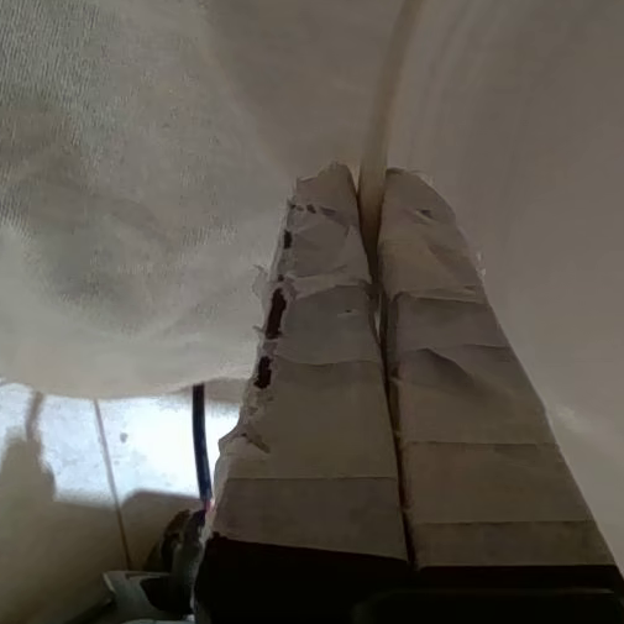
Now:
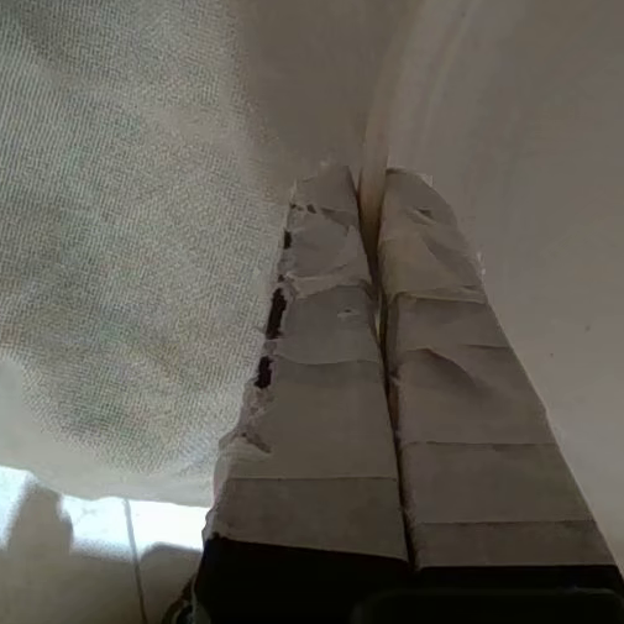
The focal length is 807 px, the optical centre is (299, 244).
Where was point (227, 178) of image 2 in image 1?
[191, 66]
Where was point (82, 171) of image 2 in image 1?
[64, 62]
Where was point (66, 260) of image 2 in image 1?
[54, 143]
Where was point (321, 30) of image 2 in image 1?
out of view
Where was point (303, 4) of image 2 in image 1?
out of view
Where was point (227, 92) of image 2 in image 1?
out of view
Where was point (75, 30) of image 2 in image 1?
out of view
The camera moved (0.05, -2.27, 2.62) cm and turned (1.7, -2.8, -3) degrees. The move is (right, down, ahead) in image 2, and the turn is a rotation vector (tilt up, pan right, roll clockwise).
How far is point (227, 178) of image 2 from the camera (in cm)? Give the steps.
In image 1: (191, 66)
Lens distortion: small
With the camera's turn undone = (191, 66) rotated by (-1.7, 2.8, 3) degrees = (240, 87)
Parallax in y = 87 - 178 = -91 px
Pixels from centre = 87 - 244 = -157 px
Depth = (focal length * move down - pixels from centre * move ahead) / parallax = (807 * (-2.27) - (-157) * 2.62) / (-91) = (-1831.89 - (-411.34)) / (-91) = -1420.55 / (-91) = 15.6 cm
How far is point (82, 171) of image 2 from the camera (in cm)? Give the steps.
In image 1: (64, 62)
Lens distortion: small
With the camera's turn undone = (64, 62) rotated by (-1.7, 2.8, 3) degrees = (117, 78)
Parallax in y = 78 - 171 = -93 px
Pixels from centre = 78 - 244 = -166 px
Depth = (focal length * move down - pixels from centre * move ahead) / parallax = (807 * (-2.27) - (-166) * 2.62) / (-93) = (-1831.89 - (-434.92)) / (-93) = -1396.97 / (-93) = 15.0 cm
